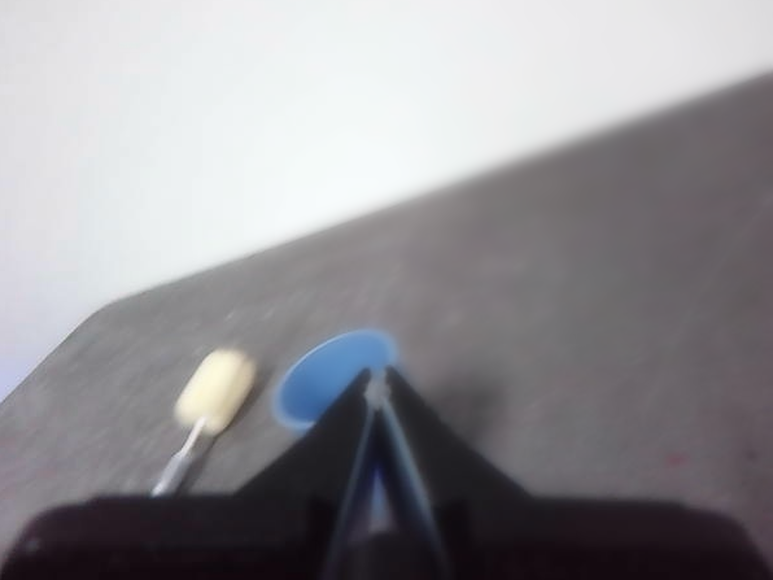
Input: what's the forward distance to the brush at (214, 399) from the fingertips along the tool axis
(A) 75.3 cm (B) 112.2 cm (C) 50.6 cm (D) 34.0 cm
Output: (D) 34.0 cm
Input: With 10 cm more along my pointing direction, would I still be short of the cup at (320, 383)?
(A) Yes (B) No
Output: (A) Yes
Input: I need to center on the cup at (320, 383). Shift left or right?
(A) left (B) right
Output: (A) left
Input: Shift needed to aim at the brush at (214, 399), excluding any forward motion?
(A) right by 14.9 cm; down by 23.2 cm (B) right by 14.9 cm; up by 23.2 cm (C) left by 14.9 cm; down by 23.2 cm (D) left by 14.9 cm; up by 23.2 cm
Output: (C) left by 14.9 cm; down by 23.2 cm
